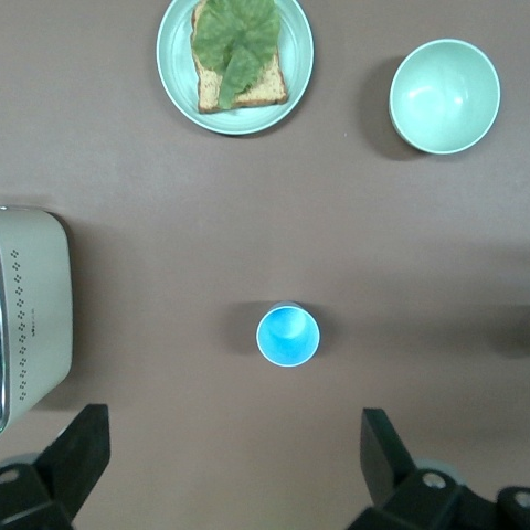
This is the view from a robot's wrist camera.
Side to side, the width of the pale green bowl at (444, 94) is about 13 cm.
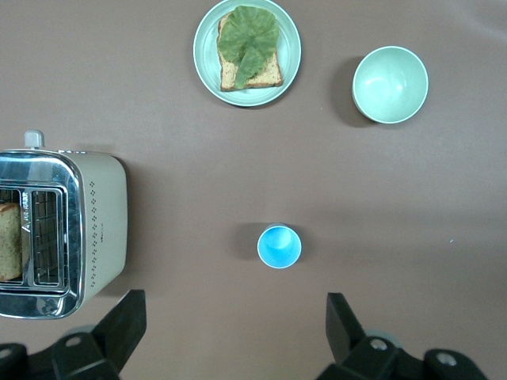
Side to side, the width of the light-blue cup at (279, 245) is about 8 cm.
